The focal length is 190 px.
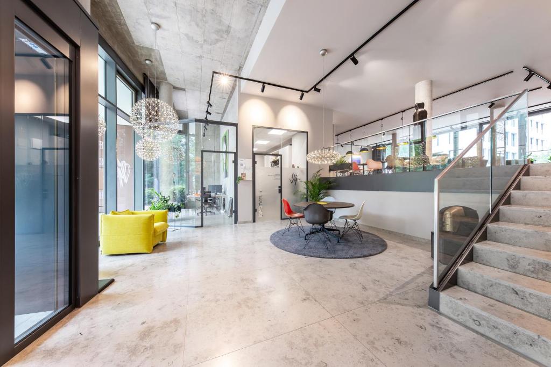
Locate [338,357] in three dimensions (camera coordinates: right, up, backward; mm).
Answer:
(466, -1292, -1421)

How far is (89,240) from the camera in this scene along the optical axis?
218cm

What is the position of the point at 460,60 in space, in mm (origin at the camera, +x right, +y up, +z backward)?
(4668, 3103, -4812)

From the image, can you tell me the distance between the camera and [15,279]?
1521 mm

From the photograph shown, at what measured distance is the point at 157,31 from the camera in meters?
4.78

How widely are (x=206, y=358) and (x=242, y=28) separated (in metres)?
6.16

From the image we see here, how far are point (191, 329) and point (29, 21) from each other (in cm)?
296

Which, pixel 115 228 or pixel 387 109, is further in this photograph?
pixel 387 109

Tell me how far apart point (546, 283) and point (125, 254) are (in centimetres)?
567

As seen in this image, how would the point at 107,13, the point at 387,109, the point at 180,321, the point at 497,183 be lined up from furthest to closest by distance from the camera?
the point at 387,109, the point at 107,13, the point at 497,183, the point at 180,321

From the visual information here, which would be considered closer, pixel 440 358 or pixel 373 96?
pixel 440 358

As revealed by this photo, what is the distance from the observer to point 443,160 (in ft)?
13.9

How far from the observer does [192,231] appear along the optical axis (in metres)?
5.54

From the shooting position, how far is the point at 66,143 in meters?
1.98

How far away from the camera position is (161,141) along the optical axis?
17.9 ft

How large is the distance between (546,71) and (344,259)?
774cm

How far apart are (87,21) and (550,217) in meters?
5.67

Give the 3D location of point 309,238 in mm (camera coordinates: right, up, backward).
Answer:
(777, -1269, -4418)

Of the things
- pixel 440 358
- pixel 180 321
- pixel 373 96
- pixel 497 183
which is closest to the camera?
pixel 440 358

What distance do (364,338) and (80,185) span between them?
3.13m

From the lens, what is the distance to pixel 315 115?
25.3 ft

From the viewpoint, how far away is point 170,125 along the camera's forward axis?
502 centimetres
